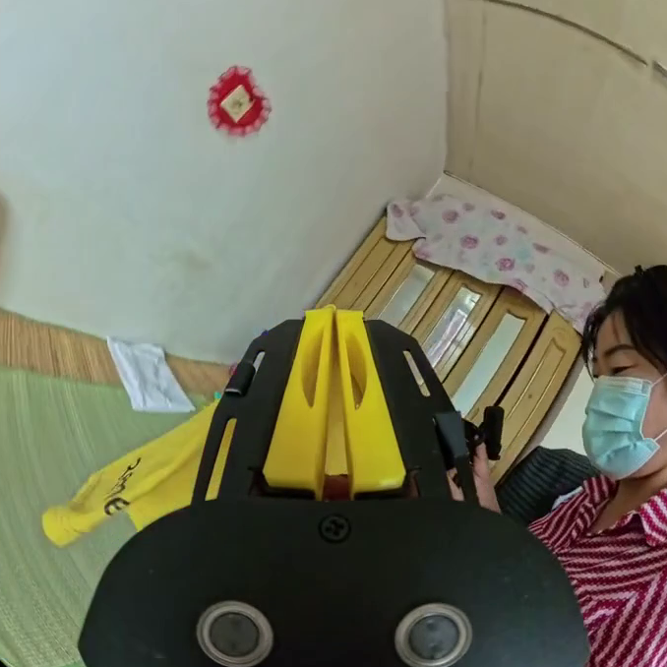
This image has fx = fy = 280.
How far into the scene is the spot at column 540, row 216, counting from the camera?
A) 4.30 metres
B) 2.64 metres
C) 1.00 metres
D) 1.62 metres
B
I want the one farther from the camera, the spot at column 119, row 423 or the spot at column 384, row 266.
A) the spot at column 119, row 423
B) the spot at column 384, row 266
B
Which is closer: the spot at column 513, row 127, the spot at column 192, row 106?
A) the spot at column 192, row 106
B) the spot at column 513, row 127
A
What's the depth of the spot at column 298, row 171 in this frame?
A) 2.69 metres
B) 1.39 metres
C) 5.21 metres
B
How far is the spot at column 165, row 130 located from the spot at column 119, row 423?
A) 1.71 metres
B) 1.05 metres
C) 2.81 metres
D) 0.64 metres
B
What is the distance between the camera and the spot at column 165, row 130?
A) 0.35 metres
B) 0.17 metres
C) 0.72 metres
C
Estimate the real-world distance between the spot at column 540, row 216 and the spot at column 384, row 266.
A) 2.25 metres
B) 0.34 metres
C) 0.63 metres
D) 1.19 metres
A
